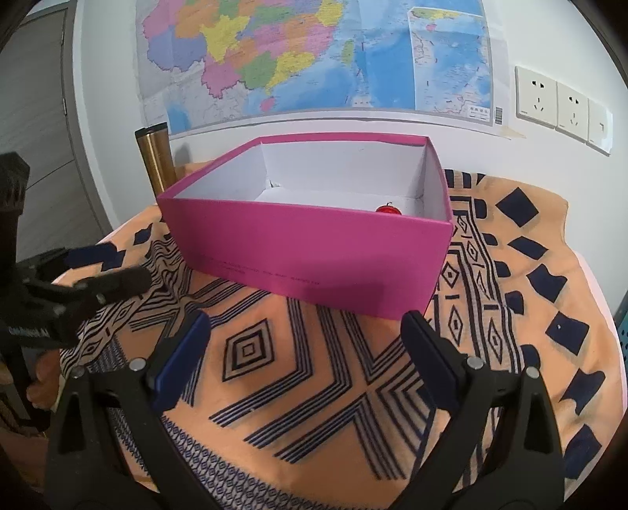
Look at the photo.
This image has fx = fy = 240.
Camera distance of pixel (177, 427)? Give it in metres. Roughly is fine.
about 0.13 m
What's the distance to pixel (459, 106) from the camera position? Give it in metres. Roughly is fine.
about 0.27 m
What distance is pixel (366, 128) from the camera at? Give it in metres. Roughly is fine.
about 0.36 m
